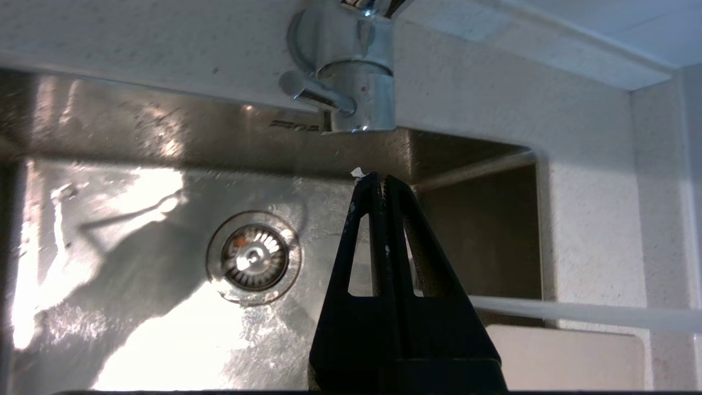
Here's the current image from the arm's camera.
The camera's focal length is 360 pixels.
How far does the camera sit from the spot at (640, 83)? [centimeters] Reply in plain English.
The spot at (640, 83) has a depth from the camera of 42.5 cm.
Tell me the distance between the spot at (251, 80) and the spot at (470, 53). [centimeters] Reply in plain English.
The straight-line distance between the spot at (251, 80) and the spot at (470, 53) is 21.4 cm.
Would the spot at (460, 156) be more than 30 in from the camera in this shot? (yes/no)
No
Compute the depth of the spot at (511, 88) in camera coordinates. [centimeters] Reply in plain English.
In camera coordinates, the spot at (511, 88) has a depth of 35.7 cm.
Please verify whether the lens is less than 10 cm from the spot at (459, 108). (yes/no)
No
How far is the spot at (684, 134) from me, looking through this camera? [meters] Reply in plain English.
In camera coordinates, the spot at (684, 134) has a depth of 0.400 m.
